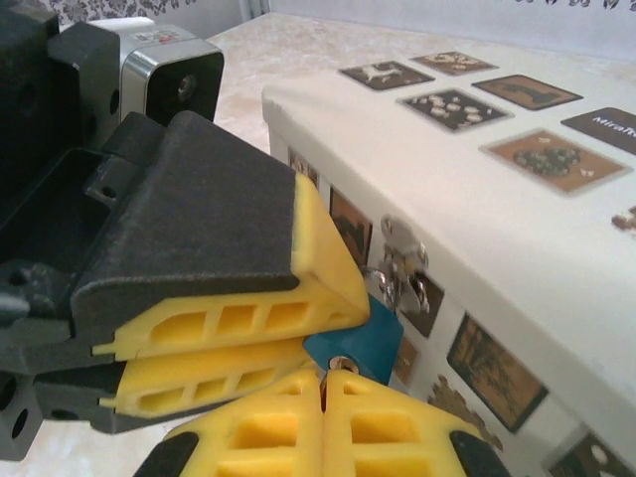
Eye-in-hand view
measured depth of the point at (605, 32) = 44 cm.
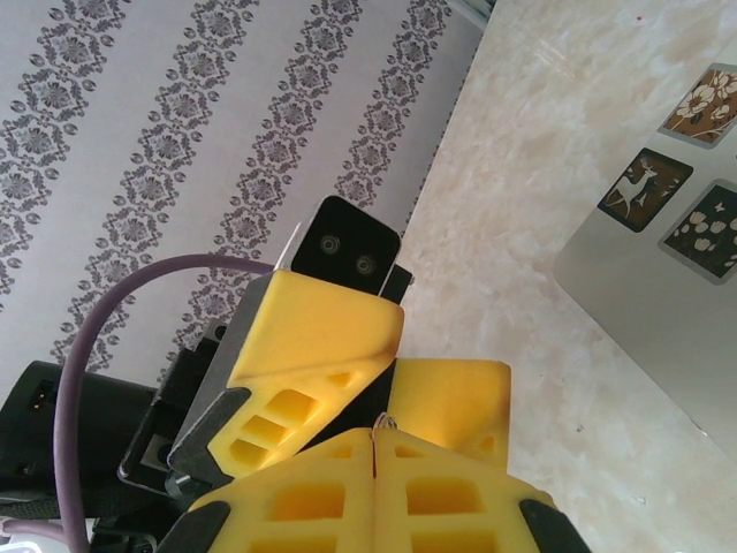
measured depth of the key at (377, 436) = 9 cm.
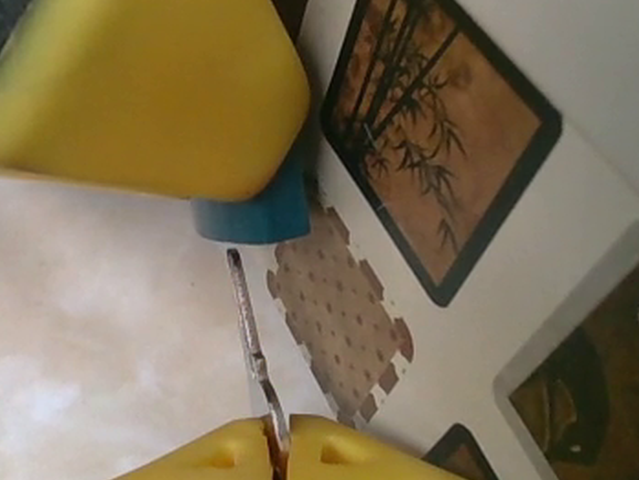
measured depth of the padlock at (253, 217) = 9 cm.
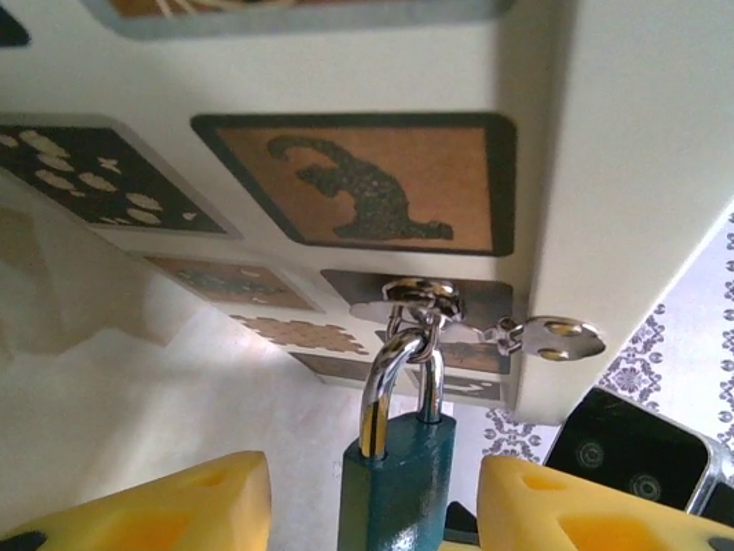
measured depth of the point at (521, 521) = 7 cm.
